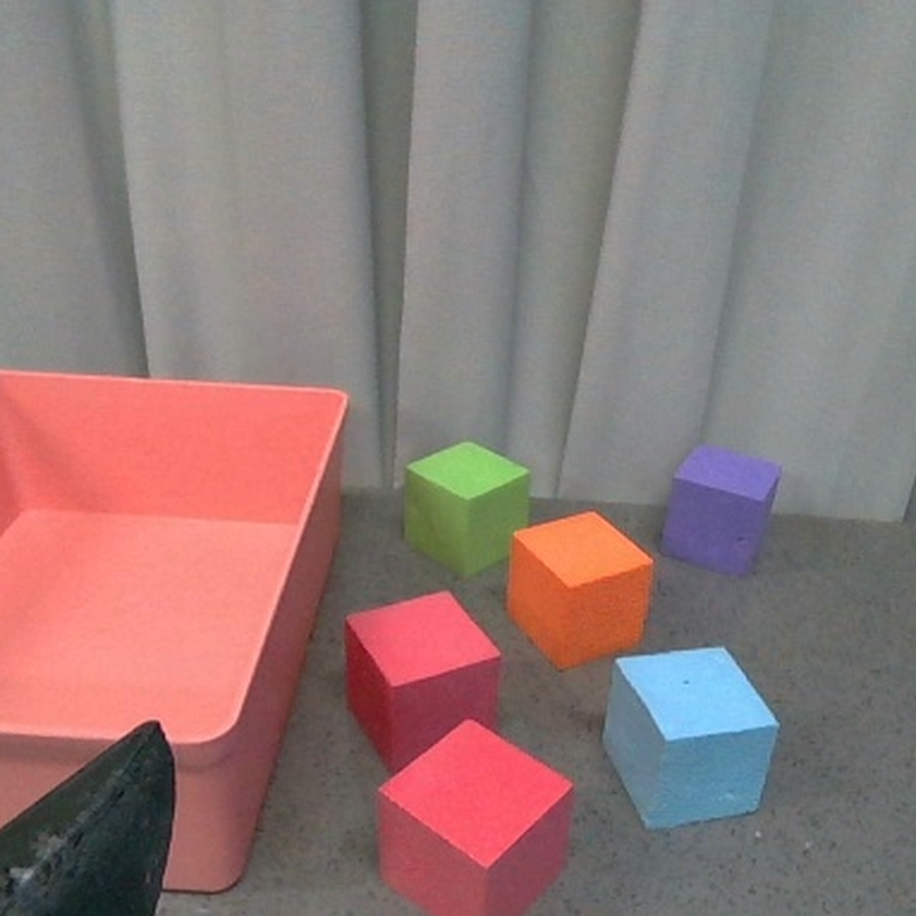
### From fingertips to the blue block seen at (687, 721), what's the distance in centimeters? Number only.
35.2

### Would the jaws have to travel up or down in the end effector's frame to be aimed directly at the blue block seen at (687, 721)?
down

